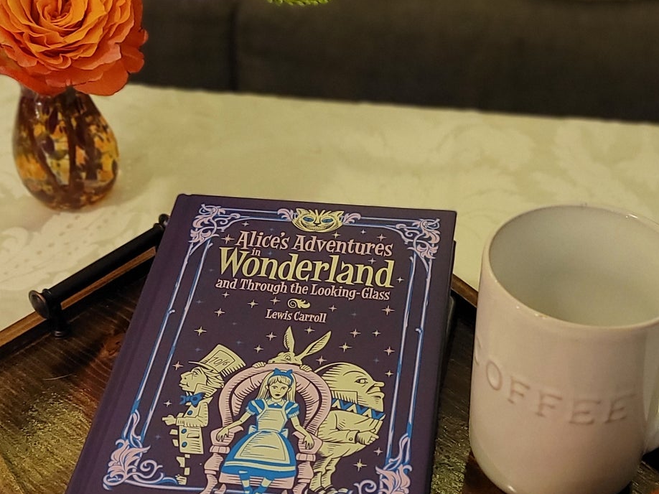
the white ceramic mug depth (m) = 0.556
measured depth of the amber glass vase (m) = 0.785
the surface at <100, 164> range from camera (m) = 0.804
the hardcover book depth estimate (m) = 0.649
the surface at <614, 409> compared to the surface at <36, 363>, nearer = surface at <614, 409>
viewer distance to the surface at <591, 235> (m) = 0.628
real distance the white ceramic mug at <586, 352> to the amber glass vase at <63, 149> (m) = 0.361
